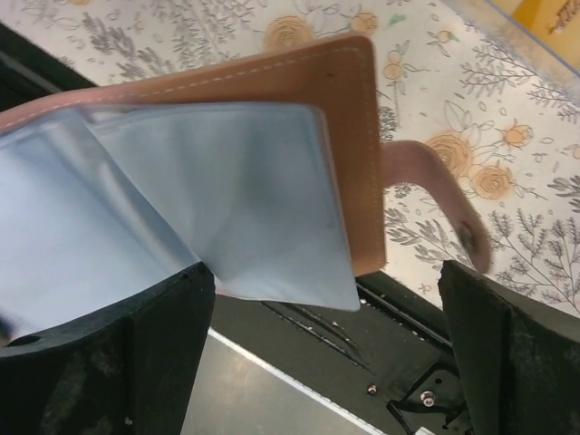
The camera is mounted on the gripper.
Q: Taking 60 cm as the threshold, is the spot at pixel [233, 45] beyond it from the camera?
A: no
Q: Is it the case that the spot at pixel [246, 259] is closer to the camera than the spot at pixel [20, 200]?
A: no
Q: Which one is closer up, the spot at pixel [469, 76] or the spot at pixel [175, 62]?
A: the spot at pixel [469, 76]
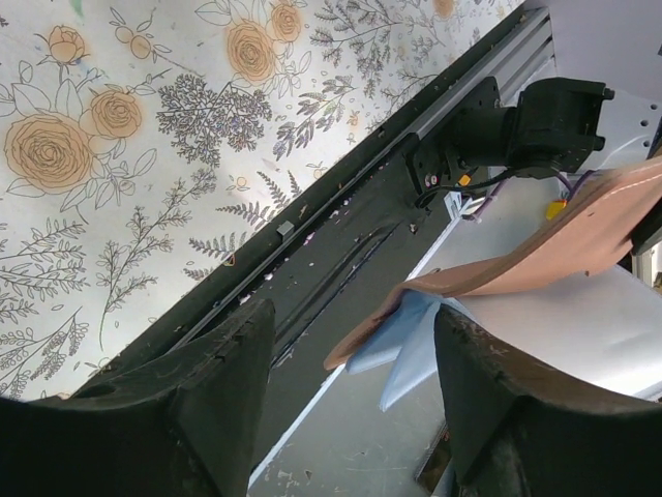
Q: Taking 5 cm as the threshold, is the spot at pixel [181, 446] beyond it from the camera?
A: yes
Q: Is it the case that the spot at pixel [180, 304] is closer to the camera than the spot at pixel [23, 362]?
A: no
Q: Which one is closer up, the spot at pixel [89, 314] or the spot at pixel [424, 202]?
A: the spot at pixel [89, 314]
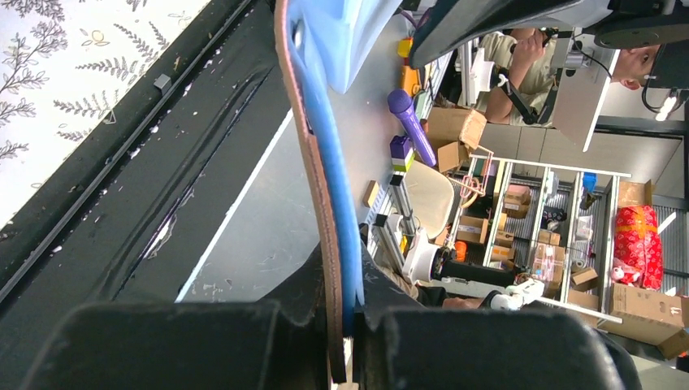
Q: Taking 150 cm as the threshold, is the spot at pixel [601, 197] beyond it from the camera?
A: yes
Q: Is it the case that the spot at pixel [499, 188] is closer to the camera than the spot at pixel [200, 110]?
A: no
Q: Which one is closer up, the spot at pixel [71, 106] or the spot at pixel [219, 233]?
A: the spot at pixel [71, 106]
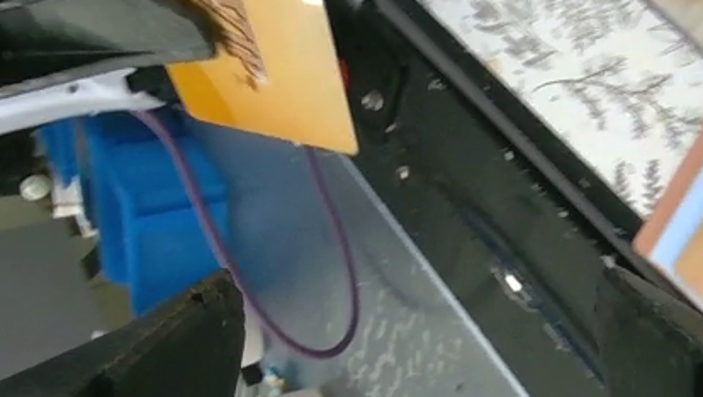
Q: Taking 20 cm as the threshold, is the spot at pixel [659, 201] beyond it from the camera?
A: yes
Q: Is it the case that the spot at pixel [330, 231] is closer to the camera than the spot at pixel [656, 184]?
A: no
Q: Which one is closer up, the spot at pixel [230, 26] or the spot at pixel [19, 387]?
A: the spot at pixel [19, 387]
